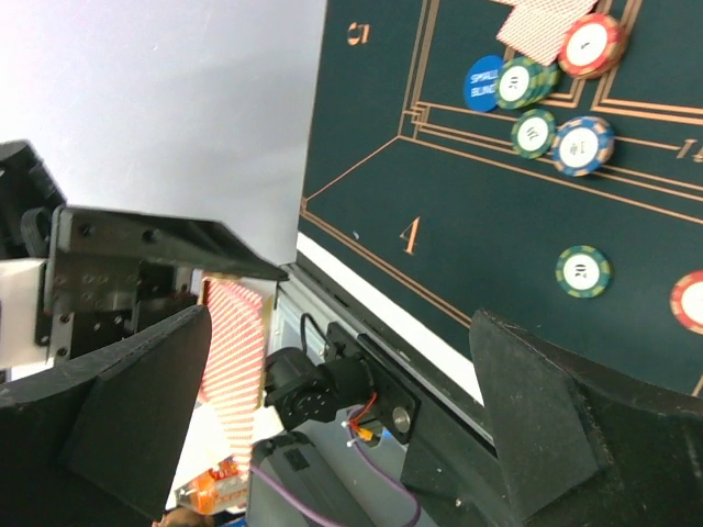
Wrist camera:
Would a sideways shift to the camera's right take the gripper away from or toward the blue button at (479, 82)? Toward.
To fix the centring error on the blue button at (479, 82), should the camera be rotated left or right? Right.
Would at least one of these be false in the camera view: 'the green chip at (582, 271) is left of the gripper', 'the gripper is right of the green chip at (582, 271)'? Yes.
